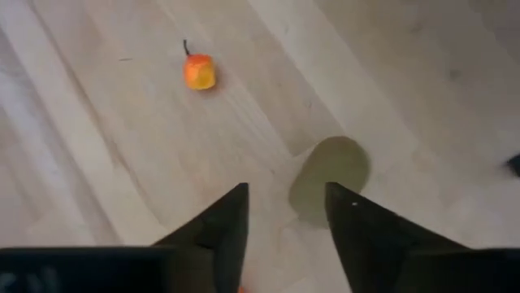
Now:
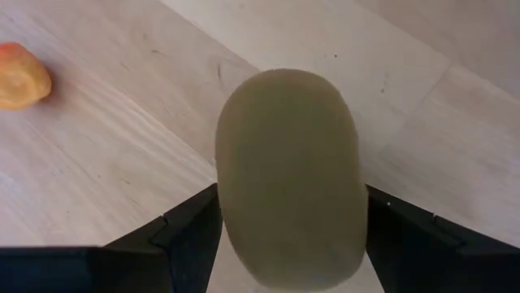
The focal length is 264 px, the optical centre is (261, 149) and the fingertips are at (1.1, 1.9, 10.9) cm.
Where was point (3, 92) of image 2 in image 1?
[198, 80]
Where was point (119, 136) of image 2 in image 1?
[242, 121]
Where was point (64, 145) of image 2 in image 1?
[208, 115]
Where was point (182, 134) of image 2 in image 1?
[279, 131]
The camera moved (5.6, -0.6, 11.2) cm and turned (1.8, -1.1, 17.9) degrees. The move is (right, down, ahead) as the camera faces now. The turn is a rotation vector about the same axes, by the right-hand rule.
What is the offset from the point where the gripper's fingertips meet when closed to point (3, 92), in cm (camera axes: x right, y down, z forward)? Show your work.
In image 1: (198, 80)
Lens distortion: small
With the camera's turn undone = (198, 80) rotated by (-1.8, 1.1, -17.9) degrees = (187, 111)
Parallax in x = 187 - 3 = 184 px
Pixels from centre = 187 - 261 = -74 px
Depth = (focal length * move right - pixels from centre * move ahead) / parallax = (264 * 5.6 - (-74) * 11.2) / 184 = (1478.4 - (-828.8)) / 184 = 2307.2 / 184 = 12.5 cm
Right of the camera = (x - centre x) * depth / focal length = (3 - 261) * 12.5 / 264 = -12.2 cm
Down from the camera = (y - centre y) * depth / focal length = (92 - 149) * 12.5 / 264 = -2.7 cm
From the fingertips = (right, down, depth) - fingertips = (-12.2, -2.7, 12.5) - (1.1, 1.9, 10.9) = (-13.3, -4.6, 1.6) cm
Between the fingers? no
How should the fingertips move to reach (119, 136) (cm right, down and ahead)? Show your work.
In image 1: (242, 121)
Lens distortion: small
With the camera's turn undone = (242, 121) rotated by (-1.8, 1.1, -17.9) degrees = (241, 136)
Parallax in x = 241 - 119 = 122 px
Pixels from centre = 241 - 261 = -20 px
Depth = (focal length * move right - pixels from centre * move ahead) / parallax = (264 * 5.6 - (-20) * 11.2) / 122 = (1478.4 - (-224)) / 122 = 1702.4 / 122 = 14.0 cm
Right of the camera = (x - centre x) * depth / focal length = (119 - 261) * 14.0 / 264 = -7.5 cm
Down from the camera = (y - centre y) * depth / focal length = (136 - 149) * 14.0 / 264 = -0.7 cm
From the fingertips = (right, down, depth) - fingertips = (-7.5, -0.7, 14.0) - (1.1, 1.9, 10.9) = (-8.6, -2.6, 3.1) cm
Between the fingers? no
